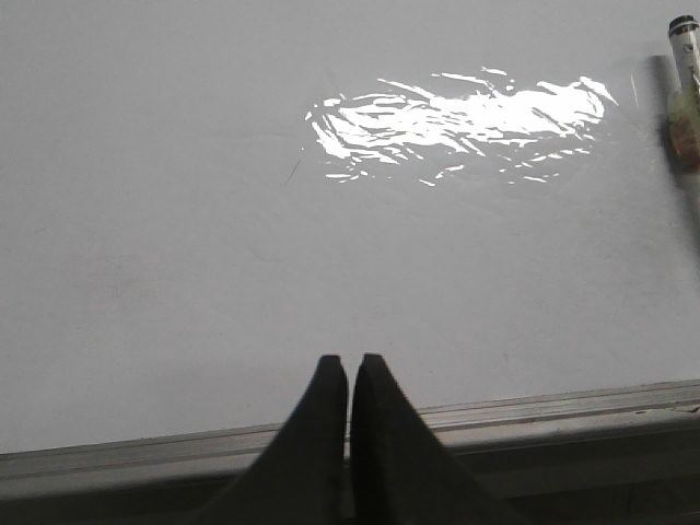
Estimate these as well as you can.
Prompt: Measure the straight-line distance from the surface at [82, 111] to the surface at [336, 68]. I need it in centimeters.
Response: ~13.2 cm.

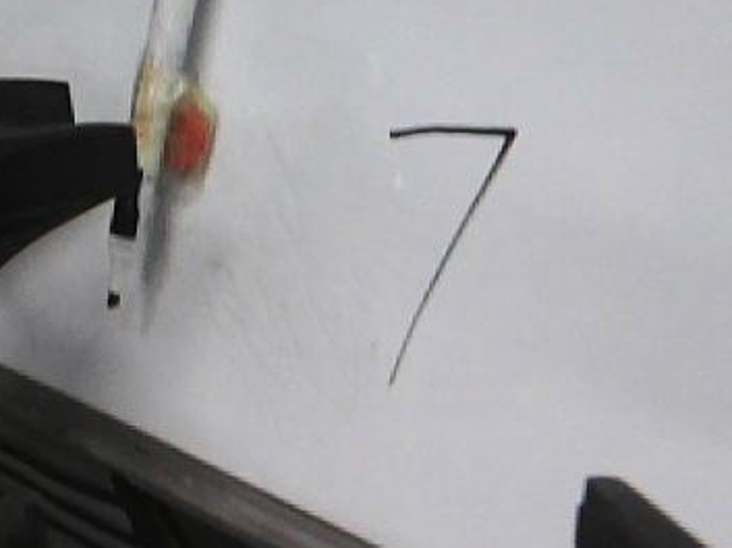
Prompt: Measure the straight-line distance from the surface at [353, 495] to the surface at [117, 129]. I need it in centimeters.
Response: ~15.4 cm.

